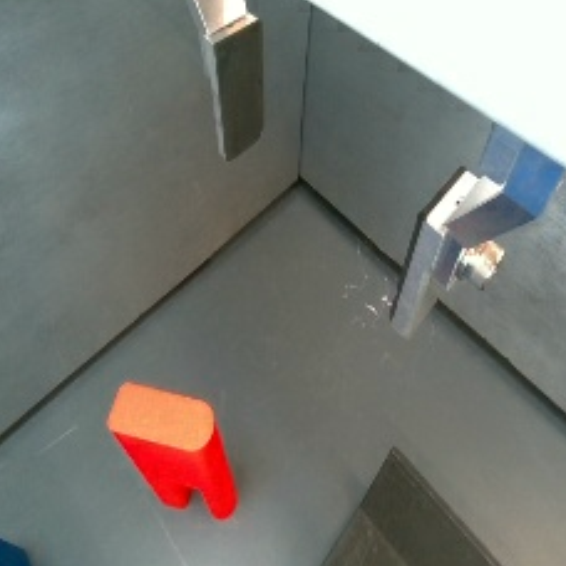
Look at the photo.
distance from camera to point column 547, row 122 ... 6.7 centimeters
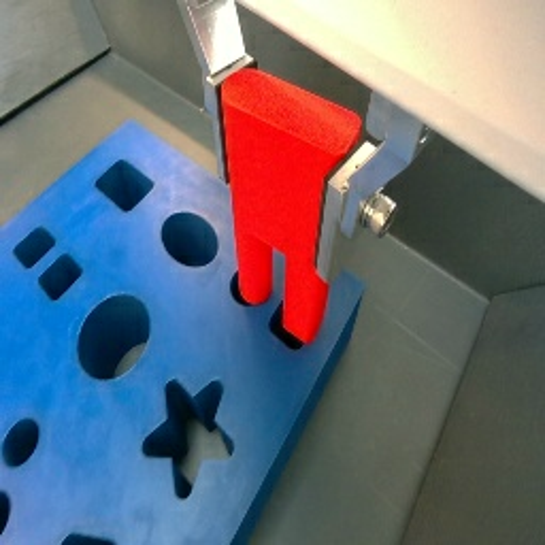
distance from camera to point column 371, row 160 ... 9.8 centimeters
